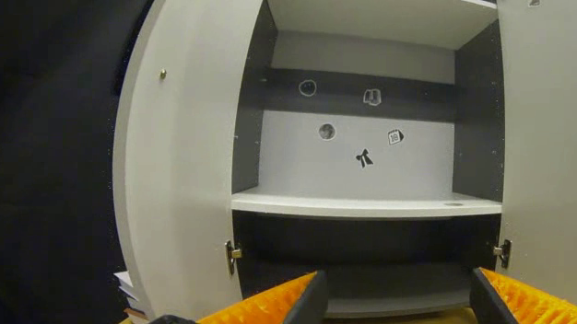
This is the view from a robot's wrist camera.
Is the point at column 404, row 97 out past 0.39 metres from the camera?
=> yes
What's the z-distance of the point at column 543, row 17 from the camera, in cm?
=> 27.2
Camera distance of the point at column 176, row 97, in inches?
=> 10.5
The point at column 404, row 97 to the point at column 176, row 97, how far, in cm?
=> 53.8
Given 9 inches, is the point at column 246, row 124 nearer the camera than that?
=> no
